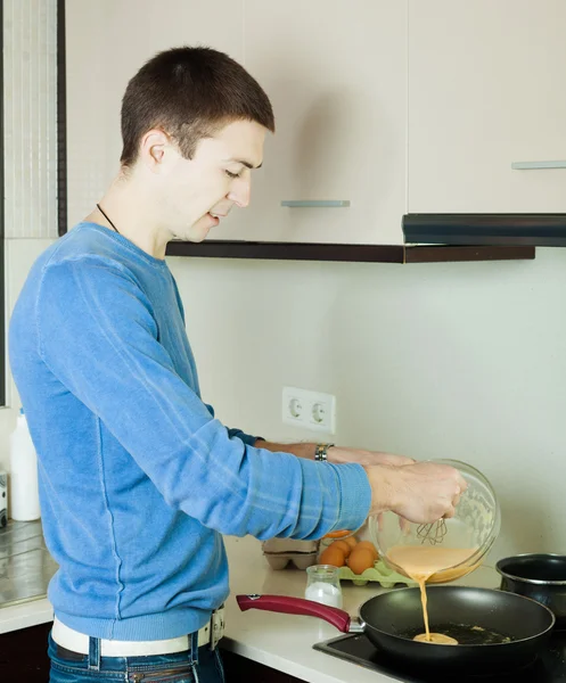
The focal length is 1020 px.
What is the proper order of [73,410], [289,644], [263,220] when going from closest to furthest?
[73,410]
[289,644]
[263,220]

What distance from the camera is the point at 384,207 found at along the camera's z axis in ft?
5.54

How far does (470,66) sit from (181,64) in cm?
44

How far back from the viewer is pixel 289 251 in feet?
6.17

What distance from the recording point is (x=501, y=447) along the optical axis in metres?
1.97

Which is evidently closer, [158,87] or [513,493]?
[158,87]

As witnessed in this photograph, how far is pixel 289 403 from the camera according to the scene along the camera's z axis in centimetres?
237

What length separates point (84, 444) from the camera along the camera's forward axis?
4.42 feet

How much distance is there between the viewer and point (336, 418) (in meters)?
2.27

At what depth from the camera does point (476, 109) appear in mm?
1542

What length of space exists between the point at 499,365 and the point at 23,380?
3.18 ft

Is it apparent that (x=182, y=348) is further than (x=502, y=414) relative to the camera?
No

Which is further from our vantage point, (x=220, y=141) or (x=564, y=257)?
(x=564, y=257)

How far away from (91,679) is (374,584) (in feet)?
2.11

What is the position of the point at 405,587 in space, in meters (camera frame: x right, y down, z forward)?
(0.21, 0.42, 1.72)

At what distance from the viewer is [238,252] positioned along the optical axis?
6.56ft

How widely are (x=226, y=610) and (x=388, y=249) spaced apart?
2.22ft

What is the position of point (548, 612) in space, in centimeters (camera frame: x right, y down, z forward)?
(41, 42, 158)

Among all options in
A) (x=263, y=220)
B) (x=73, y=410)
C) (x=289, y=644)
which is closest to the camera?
(x=73, y=410)

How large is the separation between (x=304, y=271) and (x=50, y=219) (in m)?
0.65

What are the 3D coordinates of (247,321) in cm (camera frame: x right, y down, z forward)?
(-9, -5, 246)

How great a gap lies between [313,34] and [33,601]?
3.70 ft

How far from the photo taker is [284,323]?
93.4 inches
